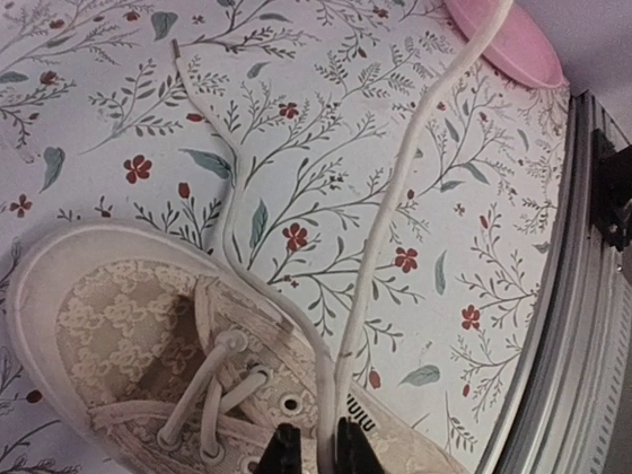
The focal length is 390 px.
Of the spot at <131, 89> and the spot at <576, 216>, the one sitting further away is the spot at <576, 216>.
The depth of the spot at <253, 54> is 9.8 inches.
The spot at <62, 461> and the spot at <253, 54> are 10.7 inches apart.
Seen from the camera, the spot at <152, 345> lies at a depth of 5.3 inches.
The range from the camera to the spot at <240, 173> is 8.5 inches.
